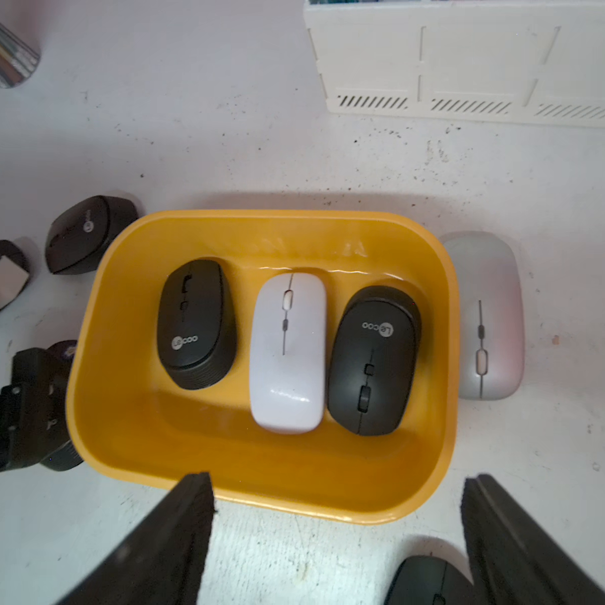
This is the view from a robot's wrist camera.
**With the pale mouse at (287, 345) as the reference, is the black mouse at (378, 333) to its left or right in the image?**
right

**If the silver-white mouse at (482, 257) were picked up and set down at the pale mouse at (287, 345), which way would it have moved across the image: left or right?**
left

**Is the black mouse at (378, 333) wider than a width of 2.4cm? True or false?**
true

